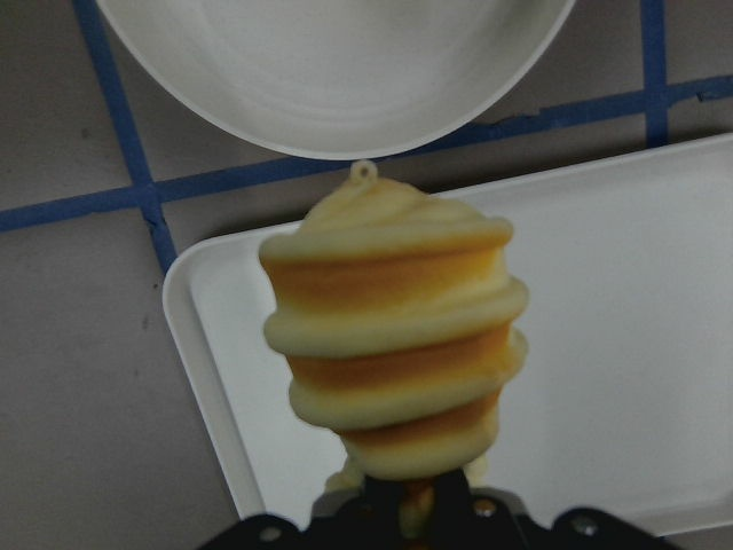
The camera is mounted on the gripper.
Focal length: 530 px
- the depth at the spot at pixel x=142, y=304 in centimetres? Roughly is fine.
- 27 cm
- Estimate how far from the lens the spot at pixel x=504, y=319 is. (in centimetres) Roughly is fine.
- 12 cm
- How much distance separates the camera from the spot at pixel x=417, y=418 in centimetres? Roughly is fine.
- 12 cm
- Estimate the distance between the camera and the spot at pixel x=109, y=26. (in centimetres) Roughly is fine.
- 23 cm
- Compute the depth of the spot at pixel x=664, y=80 in camera coordinates. (in centimetres) Roughly is fine.
- 24 cm
- Say the depth of the spot at pixel x=514, y=329. (in centimetres) Roughly is fine.
- 27 cm
